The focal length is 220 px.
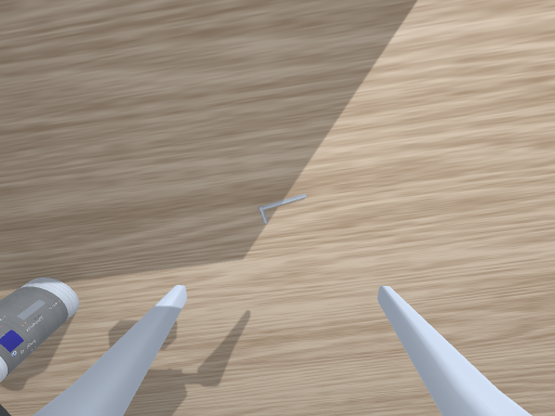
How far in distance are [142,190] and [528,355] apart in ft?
1.751

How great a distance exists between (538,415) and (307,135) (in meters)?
0.581

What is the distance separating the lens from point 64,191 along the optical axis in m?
0.211

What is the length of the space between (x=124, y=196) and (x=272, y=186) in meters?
0.146

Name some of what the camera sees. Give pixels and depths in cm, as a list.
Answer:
- hex key [278,204]: 21.4 cm

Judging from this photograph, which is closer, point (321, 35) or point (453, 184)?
point (321, 35)

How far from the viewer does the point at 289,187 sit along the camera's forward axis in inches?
8.34

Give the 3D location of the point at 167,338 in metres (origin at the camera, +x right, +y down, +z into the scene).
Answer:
(-0.143, 0.170, 0.282)

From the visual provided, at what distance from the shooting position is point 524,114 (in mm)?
190

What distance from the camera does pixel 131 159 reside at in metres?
0.201

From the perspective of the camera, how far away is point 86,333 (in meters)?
0.278

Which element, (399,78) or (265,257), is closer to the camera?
(399,78)

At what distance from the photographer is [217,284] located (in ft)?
0.827

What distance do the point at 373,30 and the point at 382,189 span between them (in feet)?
0.426

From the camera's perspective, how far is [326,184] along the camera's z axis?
8.31 inches

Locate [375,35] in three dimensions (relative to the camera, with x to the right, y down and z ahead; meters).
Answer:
(0.076, -0.135, 0.169)

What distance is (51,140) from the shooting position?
0.194 meters

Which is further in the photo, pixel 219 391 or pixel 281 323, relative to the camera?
pixel 219 391
